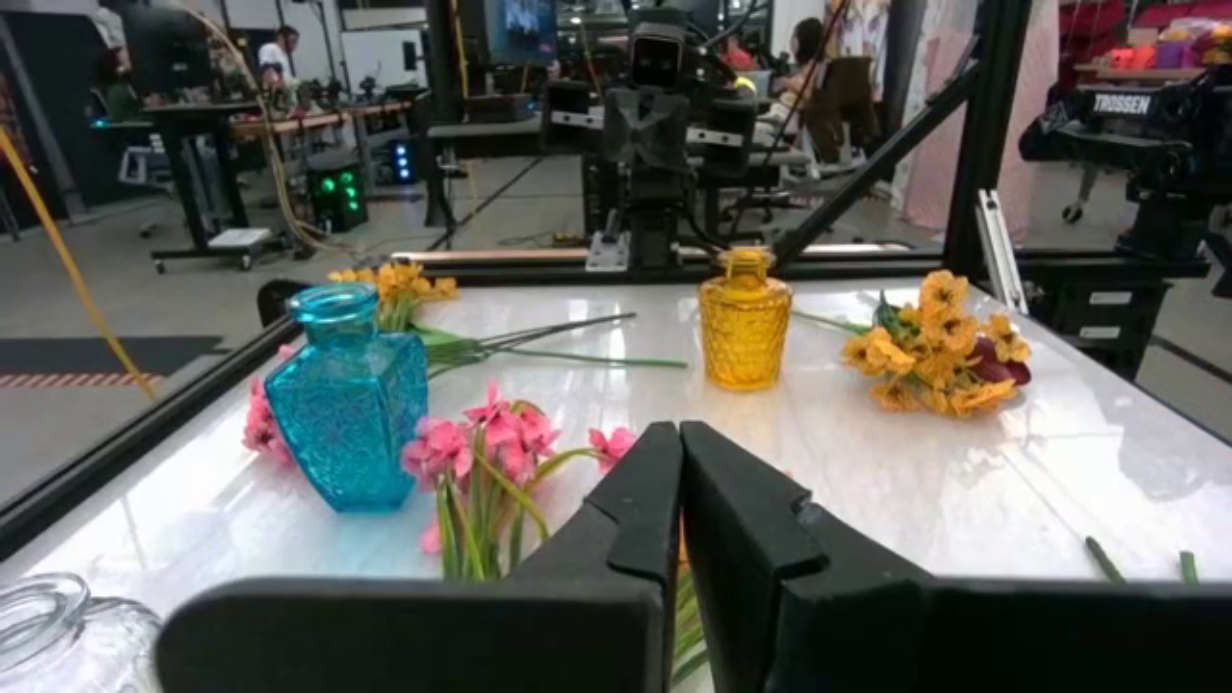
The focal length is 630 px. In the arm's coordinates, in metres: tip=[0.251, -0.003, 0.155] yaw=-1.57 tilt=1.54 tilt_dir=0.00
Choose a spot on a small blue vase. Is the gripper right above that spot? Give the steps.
Small blue vase: pixel (349, 391)
Going straight down, the gripper lands: below the image
Error right in the image ≈ -0.154 m
Error up in the image ≈ 0.195 m
Image right, in the arm's axes = (cos(yaw), sin(yaw)) = (cos(-1.57), sin(-1.57)) = (0.001, -1.000)
Image up, in the arm's axes = (-sin(yaw), cos(yaw)) = (1.000, 0.001)
Move = error right · image right + error up · image up = -0.154 · (0.001, -1.000) + 0.195 · (1.000, 0.001) = (0.195, 0.154) m
Goal = tip + move = (0.251, -0.003) + (0.195, 0.154) = (0.446, 0.151) m
Length of the move = √(0.195² + 0.154²) = 0.248 m
Lined up (within 0.02 m)? 0.248 ≥ 0.02, so no
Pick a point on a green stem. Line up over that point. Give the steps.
Green stem: pixel (1098, 551)
Going straight down, the gripper lands: below the image
Error right in the image ≈ 0.228 m
Error up in the image ≈ 0.161 m
Image right, in the arm's axes = (cos(yaw), sin(yaw)) = (cos(-1.57), sin(-1.57)) = (0.001, -1.000)
Image up, in the arm's axes = (-sin(yaw), cos(yaw)) = (1.000, 0.001)
Move = error right · image right + error up · image up = 0.228 · (0.001, -1.000) + 0.161 · (1.000, 0.001) = (0.161, -0.228) m
Goal = tip + move = (0.251, -0.003) + (0.161, -0.228) = (0.412, -0.231) m
Length of the move = √(0.161² + (-0.228)²) = 0.279 m
Lined up before the move (within 0.02 m)? 0.279 ≥ 0.02, so no
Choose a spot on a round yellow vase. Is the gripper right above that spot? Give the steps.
Round yellow vase: pixel (745, 299)
Going straight down, the gripper lands: below the image
Error right in the image ≈ 0.077 m
Error up in the image ≈ 0.345 m
Image right, in the arm's axes = (cos(yaw), sin(yaw)) = (cos(-1.57), sin(-1.57)) = (0.001, -1.000)
Image up, in the arm's axes = (-sin(yaw), cos(yaw)) = (1.000, 0.001)
Move = error right · image right + error up · image up = 0.077 · (0.001, -1.000) + 0.345 · (1.000, 0.001) = (0.345, -0.077) m
Goal = tip + move = (0.251, -0.003) + (0.345, -0.077) = (0.596, -0.080) m
Length of the move = √(0.345² + (-0.077)²) = 0.353 m
Lined up (within 0.02 m)? 0.353 ≥ 0.02, so no
